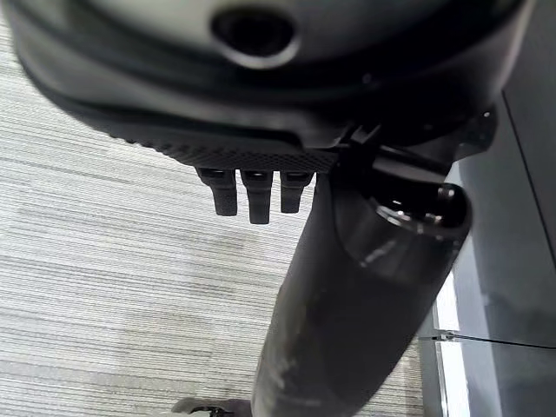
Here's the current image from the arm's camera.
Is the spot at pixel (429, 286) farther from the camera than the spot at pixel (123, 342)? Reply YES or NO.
NO
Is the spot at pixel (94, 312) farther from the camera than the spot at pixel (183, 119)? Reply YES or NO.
YES
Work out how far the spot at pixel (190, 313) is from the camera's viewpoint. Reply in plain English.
I'd say 50.5cm.
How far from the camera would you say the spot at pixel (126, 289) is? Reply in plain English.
About 50.0cm.
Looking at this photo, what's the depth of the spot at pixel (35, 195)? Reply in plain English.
Maybe 52.0cm.
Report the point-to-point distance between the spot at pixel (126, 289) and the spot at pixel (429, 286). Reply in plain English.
Estimated: 56.8cm.
